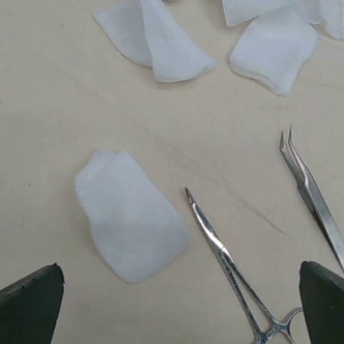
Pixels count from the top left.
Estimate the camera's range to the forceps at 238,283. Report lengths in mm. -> It's about 231 mm away.
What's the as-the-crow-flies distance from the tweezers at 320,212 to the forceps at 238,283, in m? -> 0.075 m or so.
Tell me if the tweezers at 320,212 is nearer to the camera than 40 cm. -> Yes.
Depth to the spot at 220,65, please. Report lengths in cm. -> It's about 27.4 cm away.
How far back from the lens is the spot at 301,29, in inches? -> Roughly 11.5 in.
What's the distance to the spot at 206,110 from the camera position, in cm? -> 26.1 cm or so.
